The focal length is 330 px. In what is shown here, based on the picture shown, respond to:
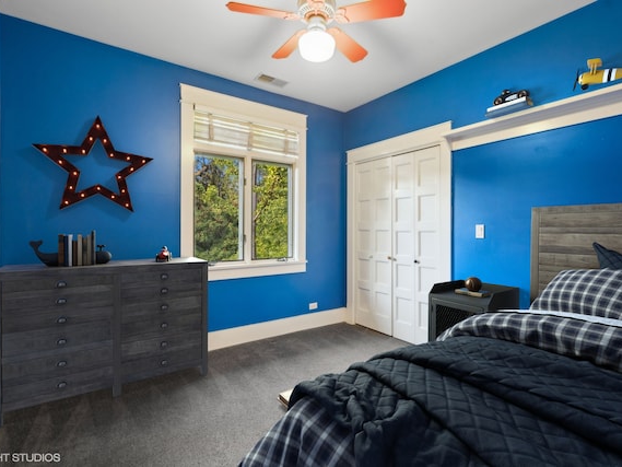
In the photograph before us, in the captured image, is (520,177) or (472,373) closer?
(472,373)

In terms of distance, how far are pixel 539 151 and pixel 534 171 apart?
150mm

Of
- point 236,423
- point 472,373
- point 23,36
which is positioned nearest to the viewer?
point 472,373

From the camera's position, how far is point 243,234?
11.8 feet

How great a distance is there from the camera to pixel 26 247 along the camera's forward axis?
253cm

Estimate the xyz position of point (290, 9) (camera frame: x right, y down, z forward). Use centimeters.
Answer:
(-15, -160, 236)

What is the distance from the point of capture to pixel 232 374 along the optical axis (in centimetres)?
273

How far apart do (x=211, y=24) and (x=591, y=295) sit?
3.05 metres

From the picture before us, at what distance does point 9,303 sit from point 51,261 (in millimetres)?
335

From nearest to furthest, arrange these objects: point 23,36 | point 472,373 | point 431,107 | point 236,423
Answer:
point 472,373 < point 236,423 < point 23,36 < point 431,107

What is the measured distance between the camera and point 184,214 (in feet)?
10.3

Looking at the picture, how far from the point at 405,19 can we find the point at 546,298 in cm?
212

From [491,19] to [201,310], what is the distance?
124 inches

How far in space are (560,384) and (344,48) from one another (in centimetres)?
217

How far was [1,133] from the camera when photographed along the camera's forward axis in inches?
96.3

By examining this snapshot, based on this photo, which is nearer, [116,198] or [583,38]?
[583,38]

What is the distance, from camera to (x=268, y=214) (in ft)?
12.5

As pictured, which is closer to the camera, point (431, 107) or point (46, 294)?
point (46, 294)

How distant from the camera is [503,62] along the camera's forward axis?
2.68m

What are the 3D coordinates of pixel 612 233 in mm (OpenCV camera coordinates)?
(1955, 0, 2073)

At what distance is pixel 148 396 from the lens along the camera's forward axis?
240cm

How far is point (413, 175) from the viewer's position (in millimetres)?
3435

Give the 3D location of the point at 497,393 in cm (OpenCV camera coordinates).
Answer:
(58, 49, 100)
